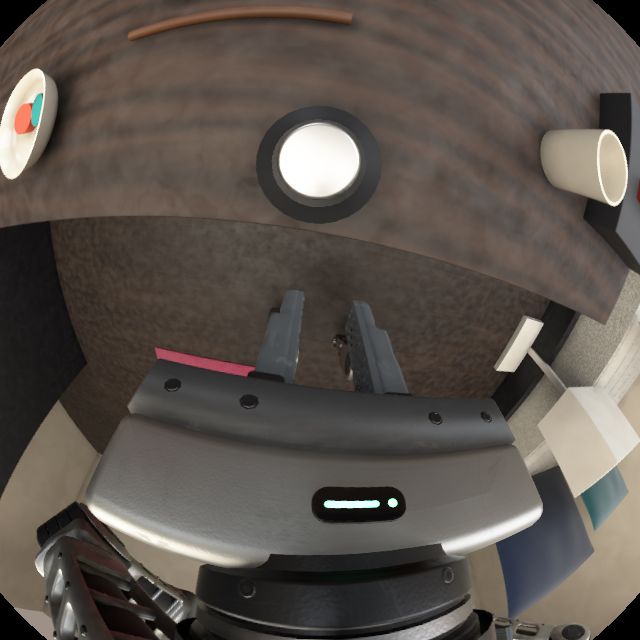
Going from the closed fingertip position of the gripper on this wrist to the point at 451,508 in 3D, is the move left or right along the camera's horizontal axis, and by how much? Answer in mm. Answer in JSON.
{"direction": "right", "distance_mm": 25}

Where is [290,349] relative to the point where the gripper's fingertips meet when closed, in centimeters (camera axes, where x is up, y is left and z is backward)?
(-1.8, 1.5, 5.4)

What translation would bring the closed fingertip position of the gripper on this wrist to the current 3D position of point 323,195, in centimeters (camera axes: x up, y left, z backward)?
(8.3, 0.1, -1.3)

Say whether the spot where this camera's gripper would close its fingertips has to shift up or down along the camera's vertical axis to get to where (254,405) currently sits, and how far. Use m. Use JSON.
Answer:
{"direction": "down", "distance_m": 0.026}

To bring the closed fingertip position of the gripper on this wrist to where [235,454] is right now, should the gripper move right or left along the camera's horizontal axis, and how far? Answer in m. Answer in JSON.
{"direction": "left", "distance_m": 0.020}

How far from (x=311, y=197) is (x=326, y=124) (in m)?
0.056

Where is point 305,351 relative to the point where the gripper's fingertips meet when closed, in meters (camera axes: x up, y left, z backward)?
(-0.166, 0.077, -1.124)

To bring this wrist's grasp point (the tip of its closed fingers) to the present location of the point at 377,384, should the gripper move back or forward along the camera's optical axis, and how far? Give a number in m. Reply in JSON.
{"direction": "back", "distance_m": 0.062}

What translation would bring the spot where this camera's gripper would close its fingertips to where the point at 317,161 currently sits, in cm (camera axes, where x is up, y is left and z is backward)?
(10.4, 0.5, 0.0)

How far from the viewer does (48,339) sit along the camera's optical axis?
95.3 centimetres

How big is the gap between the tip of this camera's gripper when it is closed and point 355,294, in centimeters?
97.6

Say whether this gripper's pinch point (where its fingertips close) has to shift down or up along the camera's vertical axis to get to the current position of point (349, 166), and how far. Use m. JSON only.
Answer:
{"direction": "up", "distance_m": 0.101}

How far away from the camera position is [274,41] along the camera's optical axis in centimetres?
14.0

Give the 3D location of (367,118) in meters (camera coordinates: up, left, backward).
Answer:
(0.198, -0.047, -0.191)

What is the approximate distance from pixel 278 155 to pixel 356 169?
5.6 centimetres

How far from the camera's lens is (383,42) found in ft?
0.456

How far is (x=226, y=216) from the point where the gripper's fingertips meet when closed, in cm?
17.3

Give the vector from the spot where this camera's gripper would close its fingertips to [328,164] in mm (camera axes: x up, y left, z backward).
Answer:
(102, -3, -1)

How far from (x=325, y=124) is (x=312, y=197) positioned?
2.19 inches

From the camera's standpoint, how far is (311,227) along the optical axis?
252 mm
